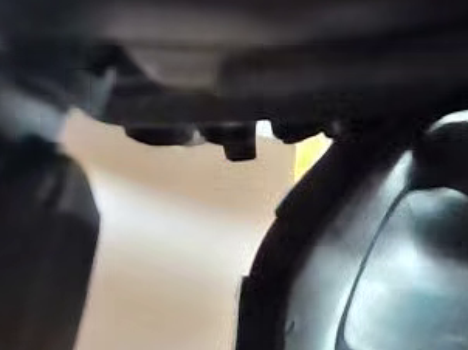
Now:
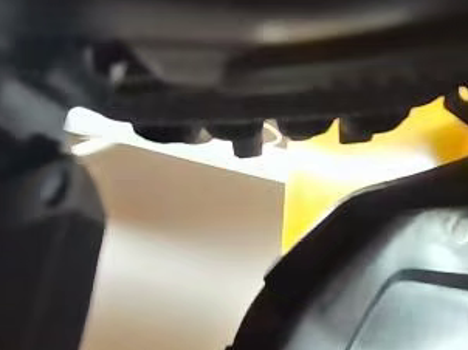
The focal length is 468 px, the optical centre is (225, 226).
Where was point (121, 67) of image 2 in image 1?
on the gripper
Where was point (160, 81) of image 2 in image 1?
on the gripper
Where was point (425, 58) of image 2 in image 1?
on the gripper
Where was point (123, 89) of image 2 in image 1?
on the gripper
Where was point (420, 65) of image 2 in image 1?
on the gripper
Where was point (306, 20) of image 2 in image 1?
on the gripper
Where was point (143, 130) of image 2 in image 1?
on the gripper
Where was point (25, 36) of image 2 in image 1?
on the gripper
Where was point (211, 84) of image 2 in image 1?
on the gripper
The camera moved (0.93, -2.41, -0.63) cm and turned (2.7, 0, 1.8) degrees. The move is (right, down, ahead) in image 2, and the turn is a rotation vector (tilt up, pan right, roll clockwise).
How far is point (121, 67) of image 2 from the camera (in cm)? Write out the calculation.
In image 1: it moves with the camera, so can't triangulate
Estimated depth ≈ 5.9 cm
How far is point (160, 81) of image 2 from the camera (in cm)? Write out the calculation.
In image 1: it moves with the camera, so can't triangulate
Estimated depth ≈ 6.2 cm
